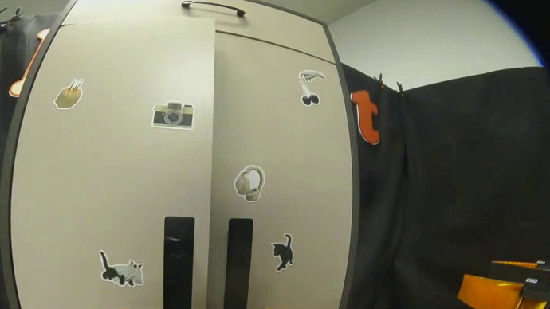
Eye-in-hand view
So which is further, the spot at (281, 82) or the spot at (193, 186)?
The spot at (281, 82).
Which is further off, the spot at (262, 198) or the spot at (293, 101)?
The spot at (293, 101).
From where this photo was taken, how far away is the spot at (144, 274) (centimeters)? No need to be exact.
17 cm.
please estimate depth for the spot at (112, 79)
Use centimeters. No need to be exact.
21 cm.
What's the depth of the spot at (164, 266) in this frame (centimeters)? No need to be exact.
18 cm.
How long would a straight line from the spot at (293, 101) to the spot at (144, 274) be (centimeters)? No need to be exact.
29 cm.
How far are the spot at (281, 82) and the spot at (112, 79) from each other (centimeters)? No need to be exact.
21 cm.
